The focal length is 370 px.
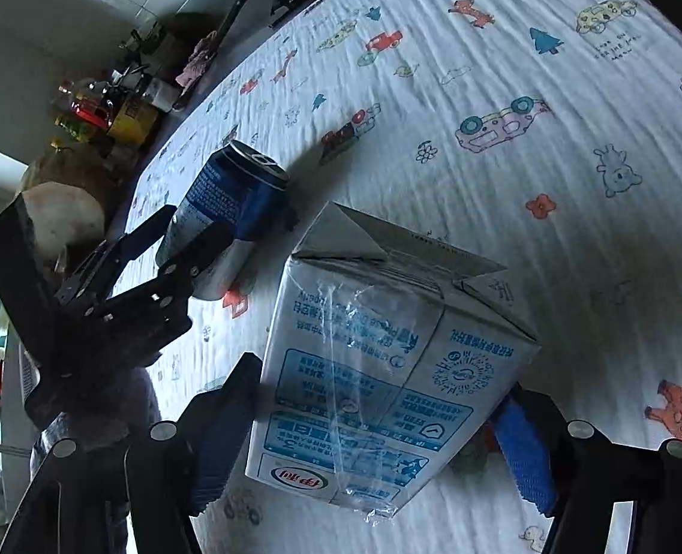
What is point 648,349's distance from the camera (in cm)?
10.3

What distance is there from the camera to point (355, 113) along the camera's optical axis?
25.3cm

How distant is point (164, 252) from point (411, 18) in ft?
0.89

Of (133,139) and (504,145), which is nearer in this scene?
(504,145)

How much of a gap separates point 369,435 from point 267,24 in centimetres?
63.7

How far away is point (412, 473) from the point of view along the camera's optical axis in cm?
10.8

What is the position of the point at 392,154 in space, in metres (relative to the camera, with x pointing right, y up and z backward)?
(0.031, 0.075, -0.217)

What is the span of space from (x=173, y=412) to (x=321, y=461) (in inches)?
10.54

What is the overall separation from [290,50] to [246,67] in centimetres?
11.6

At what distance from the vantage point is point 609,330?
0.12 meters

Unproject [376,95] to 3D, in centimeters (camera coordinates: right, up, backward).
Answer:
(2.5, 13.2, -24.4)

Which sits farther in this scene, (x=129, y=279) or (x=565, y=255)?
(x=129, y=279)

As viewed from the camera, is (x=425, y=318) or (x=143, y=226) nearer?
(x=425, y=318)

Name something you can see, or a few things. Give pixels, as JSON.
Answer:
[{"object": "can", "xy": [231, 215]}]

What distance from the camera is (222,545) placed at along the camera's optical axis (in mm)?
227

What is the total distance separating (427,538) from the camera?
0.452ft

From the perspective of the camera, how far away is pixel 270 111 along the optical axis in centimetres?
34.5

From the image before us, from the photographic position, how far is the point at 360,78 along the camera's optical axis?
263 mm
